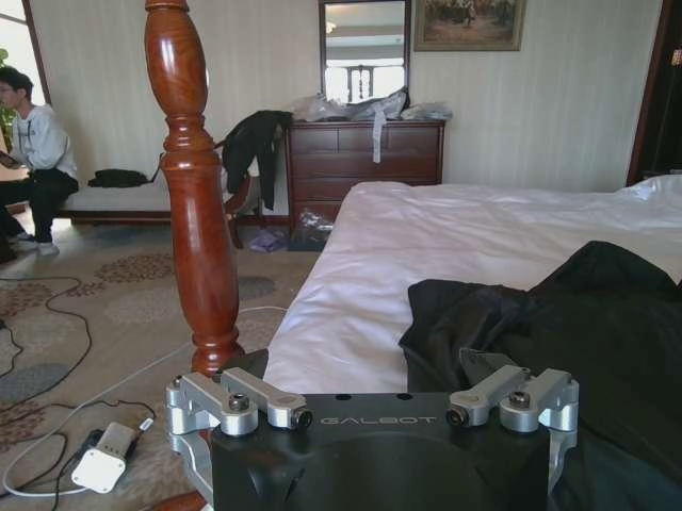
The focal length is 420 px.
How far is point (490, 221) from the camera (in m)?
1.09
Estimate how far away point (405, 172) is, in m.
3.09
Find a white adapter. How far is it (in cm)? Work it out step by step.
Location: (104, 468)
Endpoints: (91, 447), (125, 468)
Size in pixels = sqrt((125 - 91)**2 + (468 - 447)**2) = 40 px
Physical size ~ 9.7 cm
Depth = focal length * physical size / size in pixels = 420 * 9.7 / 40 = 101.8 cm
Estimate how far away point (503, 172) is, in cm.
351.0
